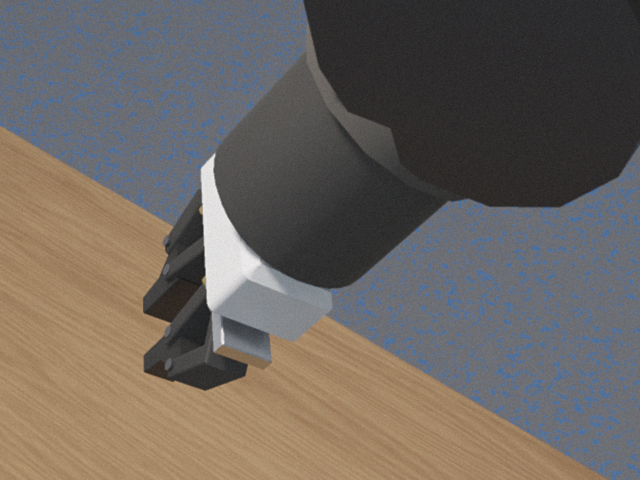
How far away does pixel x=547, y=31 sit from the point where this was shot? (Unit: centimeters) Number only.
Answer: 33
From the camera, how far is pixel x=211, y=163? (Unit: centimeters) Number only.
Answer: 48
Can you tell how far pixel x=396, y=439 is from the camera? (Unit: centimeters) Number only.
Answer: 84
Range to pixel x=606, y=150? (Unit: centimeters) Number only.
Answer: 34
Camera distance of pixel x=344, y=295? (Unit: centimeters) Number only.
Answer: 203
